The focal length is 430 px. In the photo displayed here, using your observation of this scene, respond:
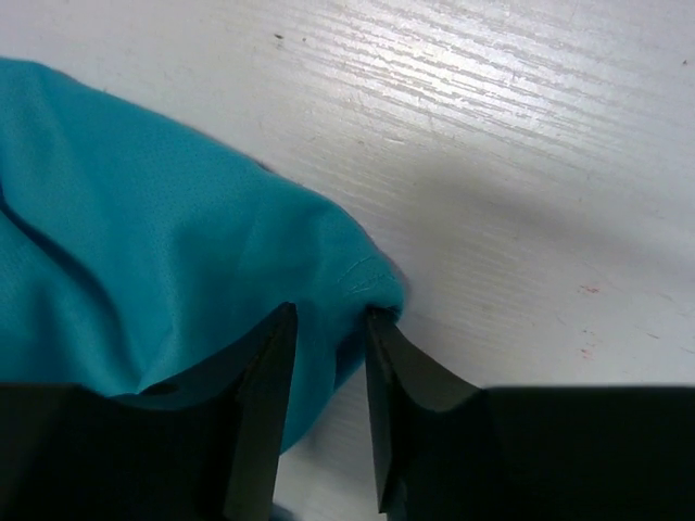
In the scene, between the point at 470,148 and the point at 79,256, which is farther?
the point at 79,256

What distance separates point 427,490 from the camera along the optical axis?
0.056 metres

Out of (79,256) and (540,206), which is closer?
(540,206)

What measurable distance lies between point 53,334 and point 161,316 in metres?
0.047

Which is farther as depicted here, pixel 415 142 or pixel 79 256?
pixel 79 256

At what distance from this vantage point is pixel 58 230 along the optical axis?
157 millimetres

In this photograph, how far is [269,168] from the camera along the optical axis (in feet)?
0.478

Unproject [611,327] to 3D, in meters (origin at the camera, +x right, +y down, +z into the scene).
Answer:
(0.085, 0.019, 0.135)

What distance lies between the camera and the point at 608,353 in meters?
0.138

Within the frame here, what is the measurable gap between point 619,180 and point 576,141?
0.68 inches

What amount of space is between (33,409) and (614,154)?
0.470ft

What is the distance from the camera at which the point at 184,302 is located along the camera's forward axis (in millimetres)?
142

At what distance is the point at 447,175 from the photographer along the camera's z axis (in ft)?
0.440

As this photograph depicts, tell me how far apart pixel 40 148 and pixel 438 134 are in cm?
13.9

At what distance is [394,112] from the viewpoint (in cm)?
13.3

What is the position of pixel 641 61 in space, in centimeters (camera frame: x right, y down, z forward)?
(8.1, -5.7, 11.6)

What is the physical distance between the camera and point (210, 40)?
0.139m

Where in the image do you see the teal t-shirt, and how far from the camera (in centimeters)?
(141,250), 14.7 centimeters
